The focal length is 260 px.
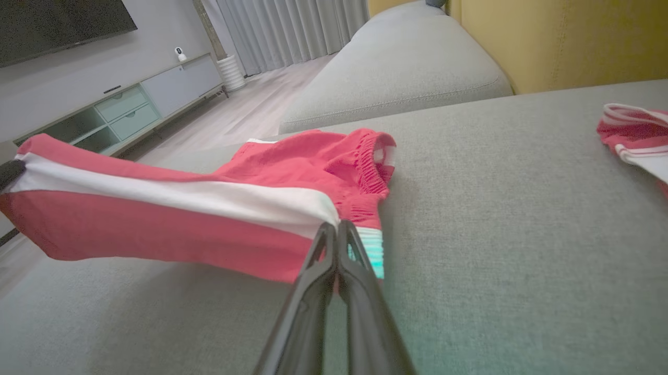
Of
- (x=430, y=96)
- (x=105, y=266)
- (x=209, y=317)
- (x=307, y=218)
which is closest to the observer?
(x=307, y=218)

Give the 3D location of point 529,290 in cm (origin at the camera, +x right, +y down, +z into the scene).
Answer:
(11.4, 4.8, 14.6)

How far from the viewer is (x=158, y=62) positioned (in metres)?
2.550

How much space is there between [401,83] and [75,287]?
2.159 feet

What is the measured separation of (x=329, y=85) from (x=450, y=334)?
0.691m

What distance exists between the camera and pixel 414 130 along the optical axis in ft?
1.062

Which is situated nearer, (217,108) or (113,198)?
(113,198)

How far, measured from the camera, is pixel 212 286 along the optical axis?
8.79 inches

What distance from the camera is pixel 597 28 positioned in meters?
0.355

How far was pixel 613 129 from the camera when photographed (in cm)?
20.7

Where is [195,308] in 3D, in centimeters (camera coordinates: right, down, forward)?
(-11.6, 8.4, 21.3)

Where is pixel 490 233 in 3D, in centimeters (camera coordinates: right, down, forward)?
(11.0, 1.8, 18.0)

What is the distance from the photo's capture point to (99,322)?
9.40 inches

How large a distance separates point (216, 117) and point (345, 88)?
213.6 centimetres

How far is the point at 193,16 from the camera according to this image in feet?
9.621

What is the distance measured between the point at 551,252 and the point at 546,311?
0.041 metres

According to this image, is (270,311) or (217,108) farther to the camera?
(217,108)

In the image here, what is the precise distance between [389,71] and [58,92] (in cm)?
252.7

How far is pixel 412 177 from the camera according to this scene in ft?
0.805

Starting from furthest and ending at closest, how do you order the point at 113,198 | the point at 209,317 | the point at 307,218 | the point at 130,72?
1. the point at 130,72
2. the point at 209,317
3. the point at 113,198
4. the point at 307,218

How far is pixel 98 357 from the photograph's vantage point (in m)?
0.212

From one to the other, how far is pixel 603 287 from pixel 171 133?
2944 millimetres

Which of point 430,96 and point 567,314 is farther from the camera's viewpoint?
point 430,96
